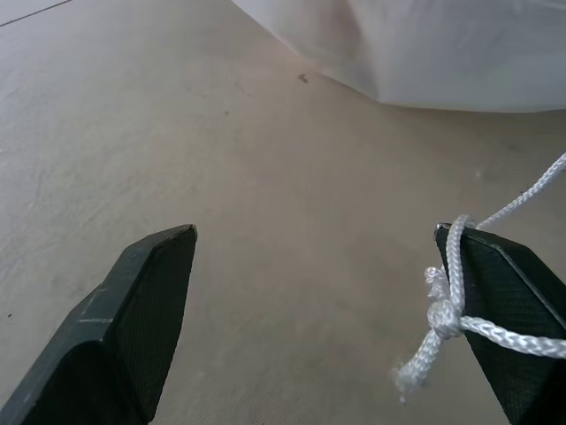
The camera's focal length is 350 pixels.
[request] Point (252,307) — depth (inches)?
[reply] 4.8 in
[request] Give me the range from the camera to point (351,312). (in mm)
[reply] 120 mm
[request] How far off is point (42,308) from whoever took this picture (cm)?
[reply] 12.2 cm
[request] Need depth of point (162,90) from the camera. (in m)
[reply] 0.191 m
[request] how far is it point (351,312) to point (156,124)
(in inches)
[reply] 5.1 in
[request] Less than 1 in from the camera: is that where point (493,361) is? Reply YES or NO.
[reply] NO
